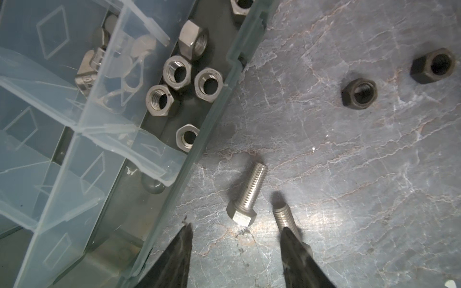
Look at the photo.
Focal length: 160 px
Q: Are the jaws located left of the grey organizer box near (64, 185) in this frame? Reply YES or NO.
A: NO.
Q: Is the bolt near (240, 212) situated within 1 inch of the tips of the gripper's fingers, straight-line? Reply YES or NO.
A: NO.
